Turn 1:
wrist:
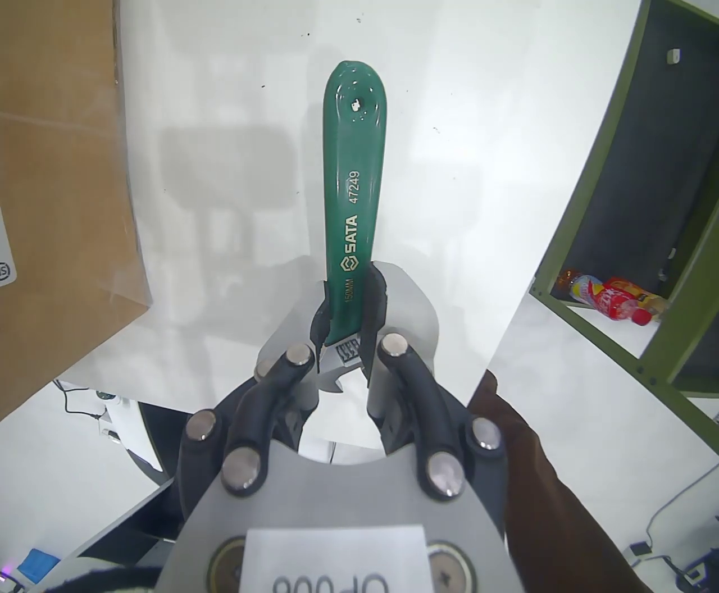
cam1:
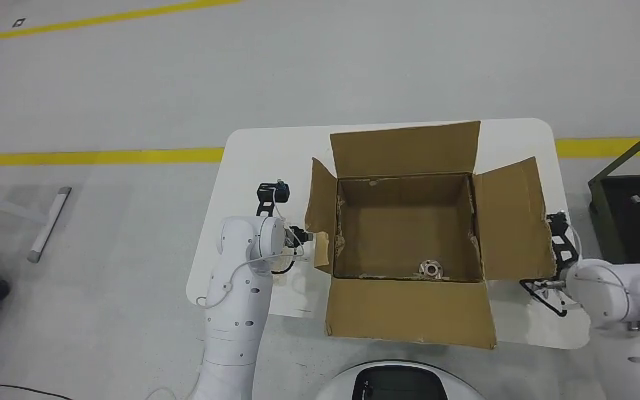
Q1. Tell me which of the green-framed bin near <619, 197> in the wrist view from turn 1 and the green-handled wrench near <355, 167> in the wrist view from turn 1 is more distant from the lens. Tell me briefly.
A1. the green-framed bin

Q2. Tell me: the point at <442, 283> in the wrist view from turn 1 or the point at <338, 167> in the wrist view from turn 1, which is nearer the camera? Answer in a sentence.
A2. The point at <338, 167> in the wrist view from turn 1 is nearer.

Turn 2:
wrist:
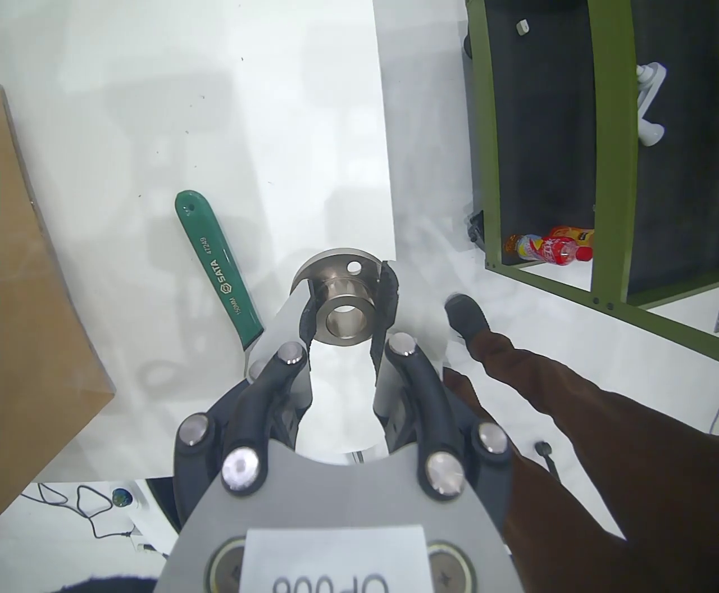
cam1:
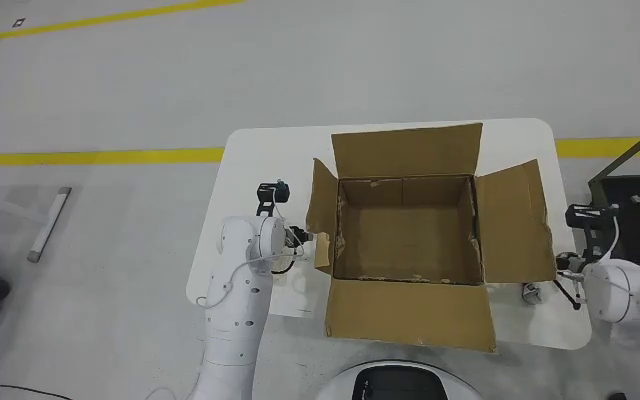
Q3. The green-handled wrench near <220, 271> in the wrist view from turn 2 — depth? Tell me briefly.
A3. Approximately 18.3 centimeters.

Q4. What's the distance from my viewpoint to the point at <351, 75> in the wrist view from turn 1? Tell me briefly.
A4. Roughly 8.5 centimeters.

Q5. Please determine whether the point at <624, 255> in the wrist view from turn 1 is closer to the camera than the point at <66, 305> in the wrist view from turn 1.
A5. No

